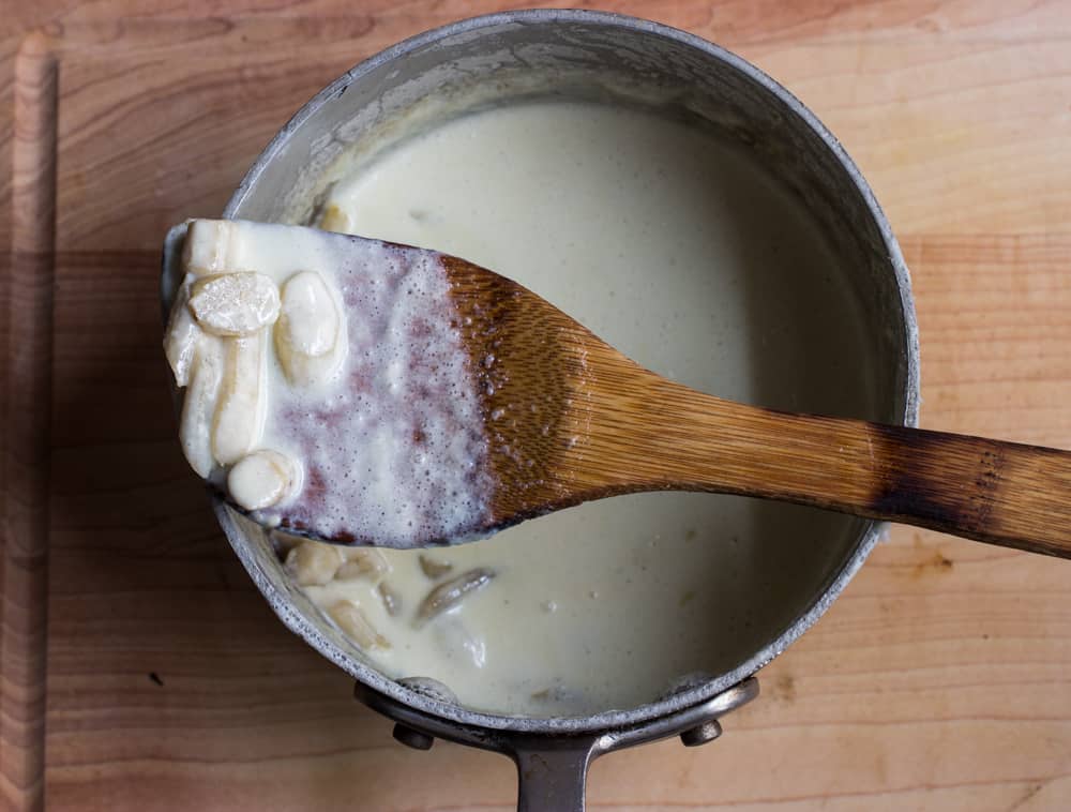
Could you tell me the width of the sliced root vegetable seen at (x=240, y=399)?
Approximately 1.0 centimeters
From the image, estimate how long the pale vegetable slice seen at (x=201, y=404) really is.
Approximately 2.9 centimeters
Range to the pale vegetable slice seen at (x=201, y=404)?
Approximately 34.5 centimeters
Longest visible extent of the sliced root vegetable seen at (x=240, y=399)?
Approximately 2.8 centimeters
Measure how far the pale vegetable slice seen at (x=201, y=404) and the sliced root vegetable seen at (x=240, y=399) are from each other.
Approximately 0.8 centimeters
